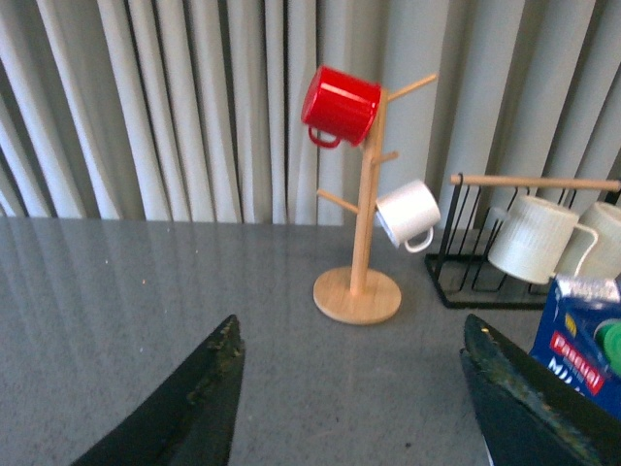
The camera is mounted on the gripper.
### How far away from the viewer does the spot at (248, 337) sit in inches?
19.2 inches

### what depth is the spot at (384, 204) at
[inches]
19.2 inches

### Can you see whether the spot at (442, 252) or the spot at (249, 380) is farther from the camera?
The spot at (442, 252)

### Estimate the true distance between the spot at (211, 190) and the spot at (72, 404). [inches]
17.1 inches

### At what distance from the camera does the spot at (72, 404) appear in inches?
15.4 inches

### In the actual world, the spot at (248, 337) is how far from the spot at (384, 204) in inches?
9.4 inches

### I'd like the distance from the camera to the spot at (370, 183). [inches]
18.5 inches

